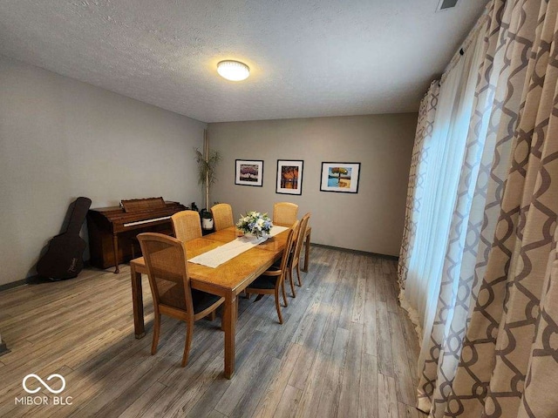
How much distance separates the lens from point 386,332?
212 centimetres

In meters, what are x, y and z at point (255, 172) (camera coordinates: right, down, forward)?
(-0.51, -0.80, 4.83)

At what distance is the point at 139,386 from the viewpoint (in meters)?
1.48

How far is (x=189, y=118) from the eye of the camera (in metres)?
4.62

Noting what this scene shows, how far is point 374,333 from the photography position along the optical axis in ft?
6.89

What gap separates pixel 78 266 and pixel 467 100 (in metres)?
4.43

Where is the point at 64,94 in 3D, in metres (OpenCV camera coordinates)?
(-2.70, -1.45, 2.75)

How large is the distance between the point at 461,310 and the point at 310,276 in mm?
2196

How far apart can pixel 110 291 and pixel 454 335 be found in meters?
3.30

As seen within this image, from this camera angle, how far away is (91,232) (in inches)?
123

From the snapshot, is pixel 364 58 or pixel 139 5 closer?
pixel 139 5

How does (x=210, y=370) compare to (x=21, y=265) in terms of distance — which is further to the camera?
(x=21, y=265)

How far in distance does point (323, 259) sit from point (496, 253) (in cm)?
314

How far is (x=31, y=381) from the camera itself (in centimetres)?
148

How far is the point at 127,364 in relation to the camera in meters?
1.64

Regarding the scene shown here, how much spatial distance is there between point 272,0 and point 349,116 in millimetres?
2908

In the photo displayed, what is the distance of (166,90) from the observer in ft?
9.98

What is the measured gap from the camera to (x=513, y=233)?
32.9 inches

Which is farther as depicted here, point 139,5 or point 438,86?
point 438,86

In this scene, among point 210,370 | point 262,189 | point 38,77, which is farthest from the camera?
point 262,189

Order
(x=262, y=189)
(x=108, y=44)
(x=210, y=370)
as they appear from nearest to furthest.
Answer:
1. (x=210, y=370)
2. (x=108, y=44)
3. (x=262, y=189)

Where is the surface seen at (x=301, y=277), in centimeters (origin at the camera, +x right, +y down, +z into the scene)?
(33, 101, 322)

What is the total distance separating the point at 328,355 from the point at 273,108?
353 cm
